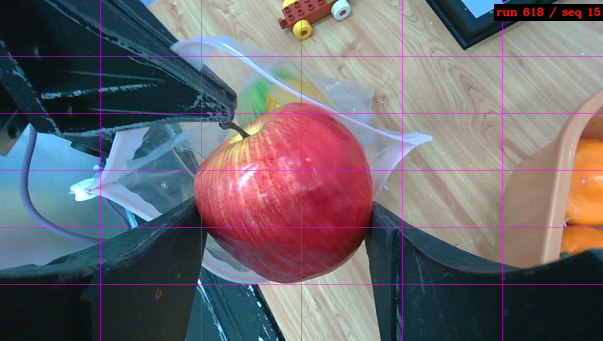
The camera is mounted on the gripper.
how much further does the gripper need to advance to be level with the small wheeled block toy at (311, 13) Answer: 378mm
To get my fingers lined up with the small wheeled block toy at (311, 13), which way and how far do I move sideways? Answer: 23mm to the right
